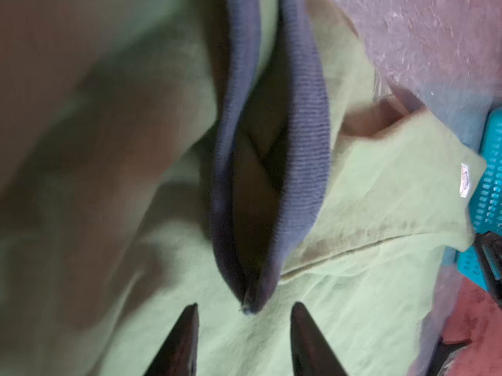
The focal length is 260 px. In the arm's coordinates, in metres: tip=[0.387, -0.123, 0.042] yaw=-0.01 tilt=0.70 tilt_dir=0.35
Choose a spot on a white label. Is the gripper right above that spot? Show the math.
White label: at (464, 188)
Going straight down, the gripper lands at: (199, 276)
Gap right in the picture ≈ 0.354 m
Gap up in the picture ≈ -0.024 m, after correcting for the viewing angle (in raw pixels, the point is above the landing spot)
Picture right, in the arm's axes = (cos(yaw), sin(yaw)) = (cos(-0.01), sin(-0.01)) = (1.000, -0.010)
Picture up, in the arm's axes = (-sin(yaw), cos(yaw)) = (0.010, 1.000)
Move = gap right × picture right + gap up × picture up = 0.354 × (1.000, -0.010) + (-0.024) × (0.010, 1.000) = (0.354, -0.028) m
Goal = tip + move = (0.387, -0.123) + (0.354, -0.028) = (0.741, -0.151) m
Length of the move = √(0.354² + (-0.028)²) = 0.355 m
Lined up (within 0.02 m)? 0.355 ≥ 0.02, so no
